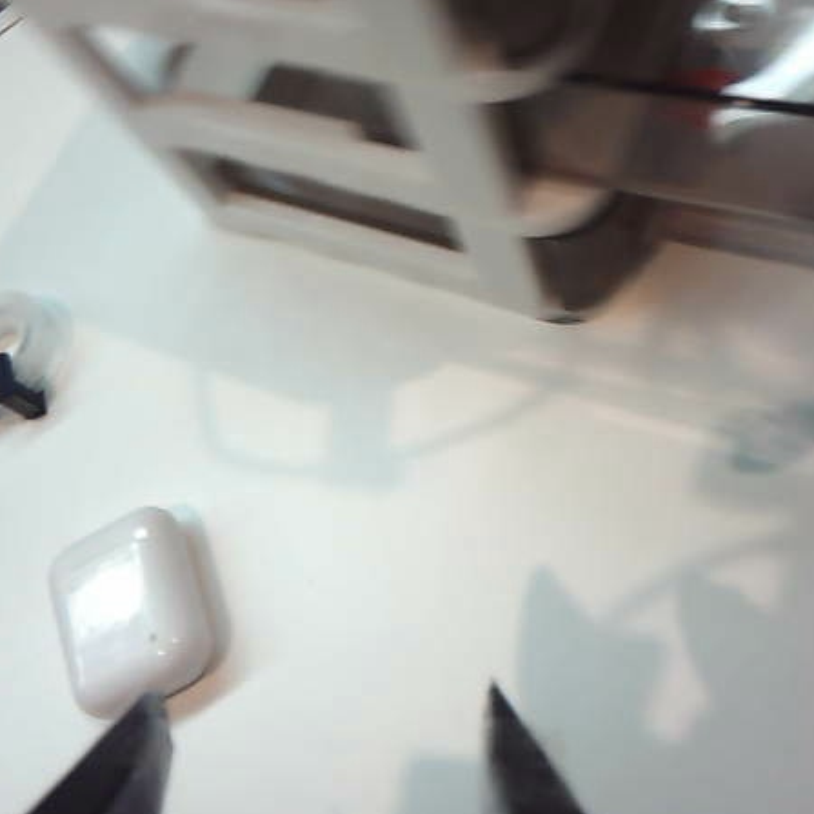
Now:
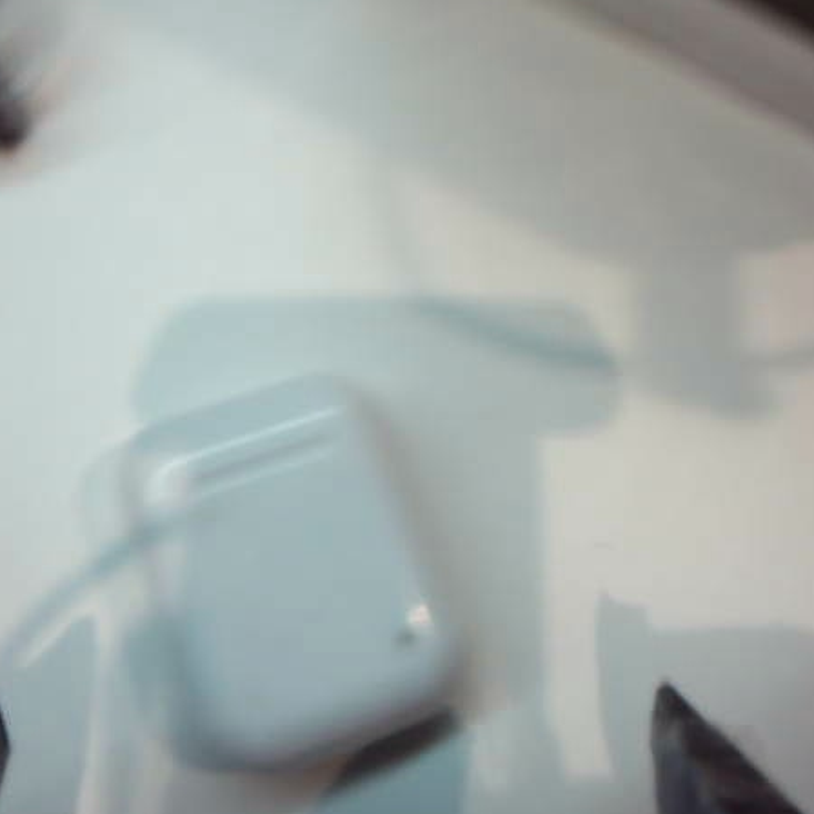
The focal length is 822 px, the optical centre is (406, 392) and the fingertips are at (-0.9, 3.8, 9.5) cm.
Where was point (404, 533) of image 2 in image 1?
[169, 585]
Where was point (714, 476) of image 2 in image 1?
[367, 527]
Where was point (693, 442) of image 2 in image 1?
[357, 507]
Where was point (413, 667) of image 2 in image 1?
[156, 652]
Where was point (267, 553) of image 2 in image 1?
[106, 605]
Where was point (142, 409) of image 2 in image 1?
[66, 540]
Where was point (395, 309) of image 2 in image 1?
[207, 460]
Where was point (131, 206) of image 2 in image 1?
[87, 431]
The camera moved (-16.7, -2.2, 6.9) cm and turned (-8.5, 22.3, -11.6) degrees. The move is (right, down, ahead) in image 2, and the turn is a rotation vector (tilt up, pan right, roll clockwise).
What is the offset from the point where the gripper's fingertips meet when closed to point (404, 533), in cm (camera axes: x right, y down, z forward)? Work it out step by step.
Match in image 1: (169, 585)
Lens distortion: small
Without the rotation = (169, 585) rotated by (8.5, -22.3, 11.6) degrees = (-264, 390)
Parallax in x = -264 − 404 = -668 px
Pixels from centre = -264 − 406 = -670 px
Depth = (focal length × move right − pixels from centre × move ahead) / parallax = (822 × (-16.7) − (-670) × 6.9) / (-668) = (-13727.4 − (-4623)) / (-668) = -9104.4 / (-668) = 13.6 cm
Right of the camera = (x − centre x) × depth / focal length = (404 − 406) × 13.6 / 822 = 0.0 cm
Down from the camera = (y − centre y) × depth / focal length = (533 − 392) × 13.6 / 822 = 2.3 cm
Offset = (right, down, depth) − fingertips = (0.0, 2.3, 13.6) − (-0.9, 3.8, 9.5) = (0.9, -1.5, 4.1) cm
Between the fingers? no
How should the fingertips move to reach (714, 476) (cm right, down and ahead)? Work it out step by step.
Match in image 1: (367, 527)
Lens distortion: small
Without the rotation = (367, 527) rotated by (8.5, -22.3, 11.6) degrees = (10, 364)
Parallax in x = 10 − 714 = -704 px
Pixels from centre = 10 − 406 = -396 px
Depth = (focal length × move right − pixels from centre × move ahead) / parallax = (822 × (-16.7) − (-396) × 6.9) / (-704) = (-13727.4 − (-2732.4)) / (-704) = -10995 / (-704) = 15.6 cm
Right of the camera = (x − centre x) × depth / focal length = (714 − 406) × 15.6 / 822 = 5.8 cm
Down from the camera = (y − centre y) × depth / focal length = (476 − 392) × 15.6 / 822 = 1.6 cm
Offset = (right, down, depth) − fingertips = (5.8, 1.6, 15.6) − (-0.9, 3.8, 9.5) = (6.7, -2.2, 6.1) cm
Between the fingers? no
